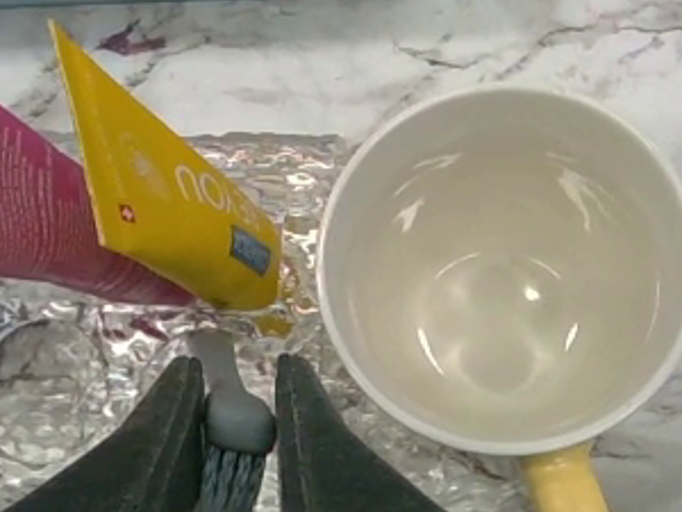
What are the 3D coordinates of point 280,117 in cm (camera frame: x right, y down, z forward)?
(-2.2, -5.0, 32.2)

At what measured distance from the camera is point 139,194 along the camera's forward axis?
16.9 cm

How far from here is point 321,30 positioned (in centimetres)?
32.8

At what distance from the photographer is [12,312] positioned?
31.2 centimetres

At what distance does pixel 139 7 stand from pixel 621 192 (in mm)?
213

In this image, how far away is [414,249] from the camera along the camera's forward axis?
0.821ft

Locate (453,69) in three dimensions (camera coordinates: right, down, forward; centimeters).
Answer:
(3.9, -6.5, 31.7)

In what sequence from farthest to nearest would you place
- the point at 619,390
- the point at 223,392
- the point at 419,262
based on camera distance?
the point at 419,262 → the point at 619,390 → the point at 223,392

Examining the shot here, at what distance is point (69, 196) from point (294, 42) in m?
0.14

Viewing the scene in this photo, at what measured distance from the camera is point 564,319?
27.7cm

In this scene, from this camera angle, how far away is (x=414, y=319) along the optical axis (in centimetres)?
28.1

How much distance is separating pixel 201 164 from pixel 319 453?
117mm

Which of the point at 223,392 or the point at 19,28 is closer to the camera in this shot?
the point at 223,392

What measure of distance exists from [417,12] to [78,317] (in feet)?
0.54

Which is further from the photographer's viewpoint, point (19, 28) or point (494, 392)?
point (19, 28)

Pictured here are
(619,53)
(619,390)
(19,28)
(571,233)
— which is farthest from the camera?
(19,28)

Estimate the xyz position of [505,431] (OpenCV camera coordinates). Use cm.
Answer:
(3.5, 3.8, 19.4)

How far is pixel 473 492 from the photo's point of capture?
0.28 metres

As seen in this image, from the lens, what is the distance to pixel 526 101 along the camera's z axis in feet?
0.66

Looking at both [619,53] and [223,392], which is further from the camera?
[619,53]

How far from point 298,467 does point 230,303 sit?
14.3 centimetres

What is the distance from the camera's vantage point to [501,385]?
0.920 feet

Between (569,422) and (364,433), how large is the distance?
11.0cm
